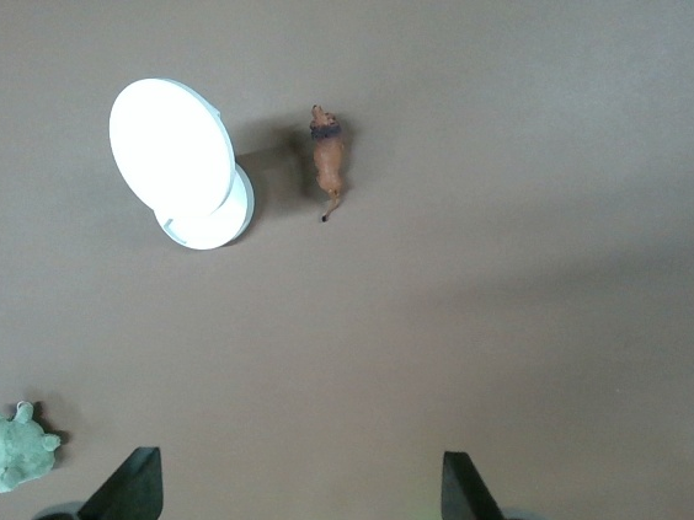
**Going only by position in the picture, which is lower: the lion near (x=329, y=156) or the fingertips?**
The fingertips

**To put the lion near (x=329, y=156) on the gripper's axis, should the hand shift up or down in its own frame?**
Up

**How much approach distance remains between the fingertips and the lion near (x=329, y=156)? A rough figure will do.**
Approx. 0.38 m

